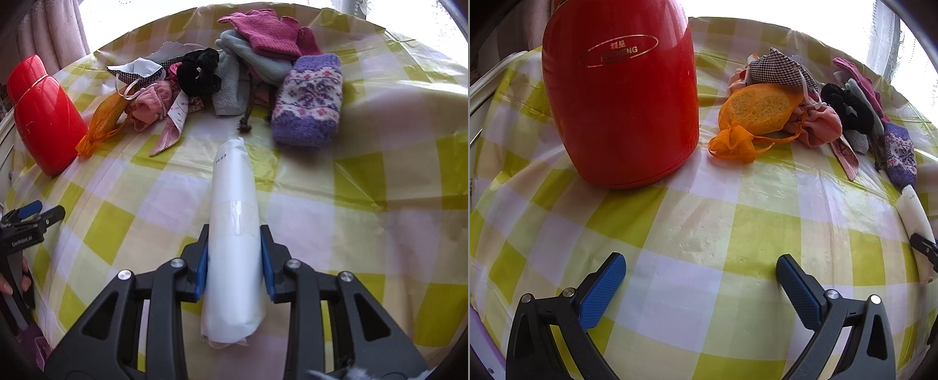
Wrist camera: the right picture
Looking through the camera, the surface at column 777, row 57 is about 15.0 centimeters away.
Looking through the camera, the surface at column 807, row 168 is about 17.4 centimeters away.
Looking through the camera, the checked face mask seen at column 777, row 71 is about 17.0 centimeters away.
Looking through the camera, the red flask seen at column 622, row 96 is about 8.8 centimeters away.
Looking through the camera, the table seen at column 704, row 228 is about 13.1 centimeters away.
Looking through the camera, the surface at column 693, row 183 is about 15.6 centimeters away.
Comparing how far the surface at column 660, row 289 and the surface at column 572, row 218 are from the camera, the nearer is the surface at column 660, row 289.
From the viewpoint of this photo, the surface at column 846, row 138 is 21.9 centimeters away.
